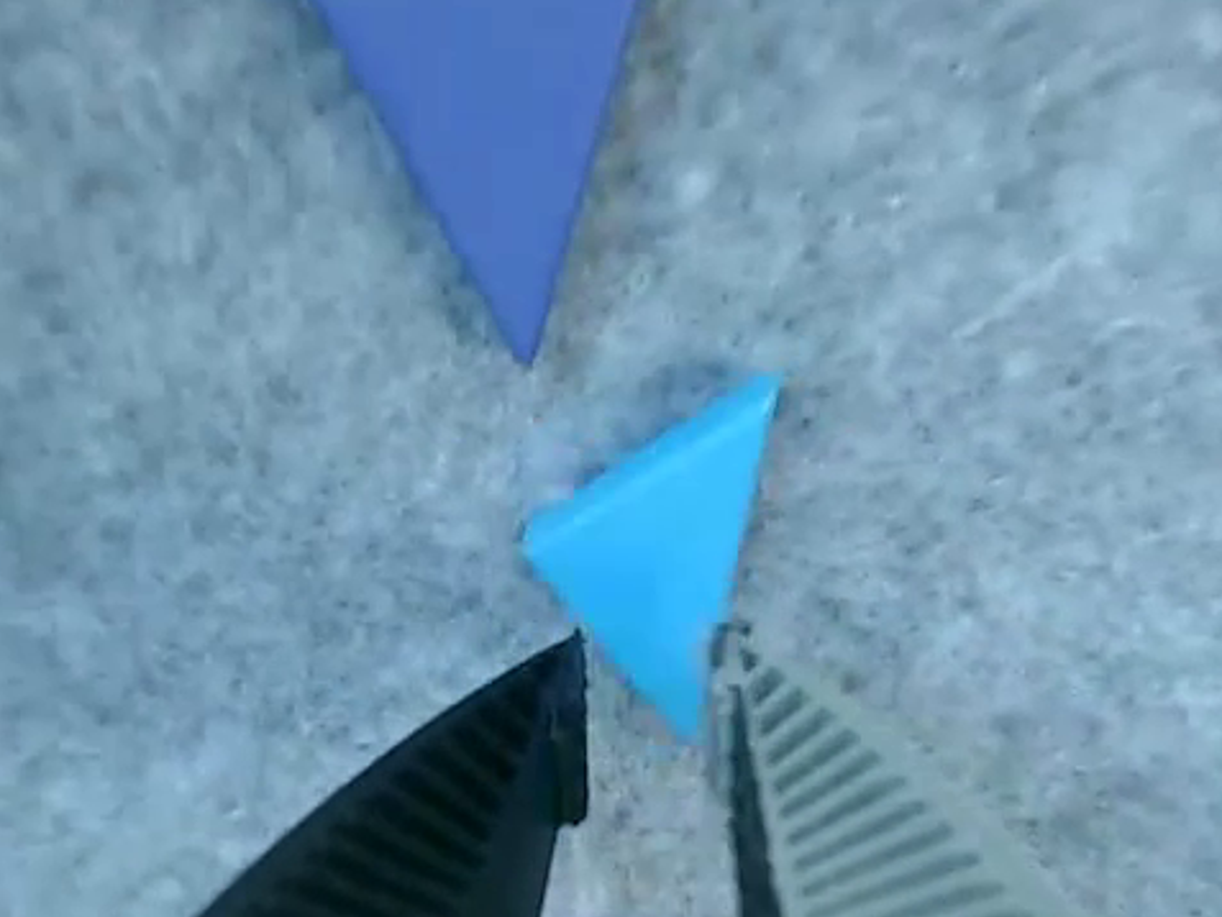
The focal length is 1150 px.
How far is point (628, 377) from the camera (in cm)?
13.1
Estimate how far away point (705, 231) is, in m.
0.124
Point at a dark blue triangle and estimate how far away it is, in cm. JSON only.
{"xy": [490, 65], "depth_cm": 10.8}
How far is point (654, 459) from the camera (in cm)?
12.8
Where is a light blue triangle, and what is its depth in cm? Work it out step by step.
Pixel: (662, 539)
Endpoints: (536, 510), (736, 558)
Size in pixels = √((736 - 536)² + (558 - 510)²) = 206 px
True size ≈ 2.4 cm
Distance from the camera = focal length × true size / size in pixels = 1150 × 2.4 / 206 = 13.4 cm
